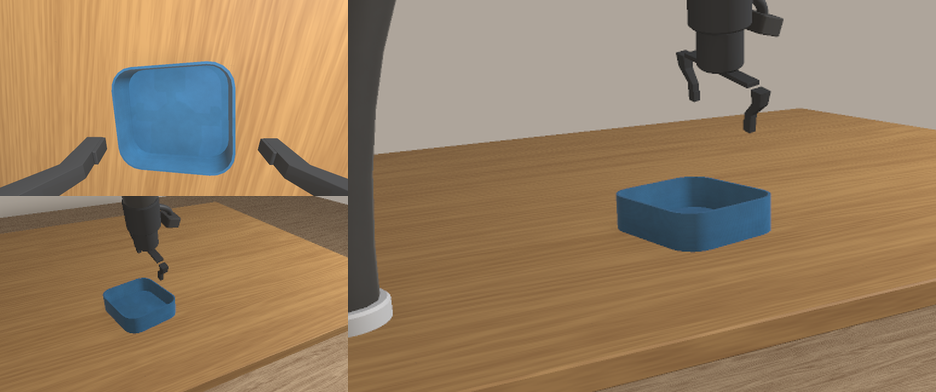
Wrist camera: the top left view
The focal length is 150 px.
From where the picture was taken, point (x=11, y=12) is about 30.1 cm away.
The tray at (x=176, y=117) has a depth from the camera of 25.8 cm.
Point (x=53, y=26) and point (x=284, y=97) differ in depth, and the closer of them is point (x=284, y=97).
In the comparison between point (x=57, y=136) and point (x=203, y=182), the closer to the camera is point (x=203, y=182).
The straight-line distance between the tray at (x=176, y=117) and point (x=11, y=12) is 38.1 cm.
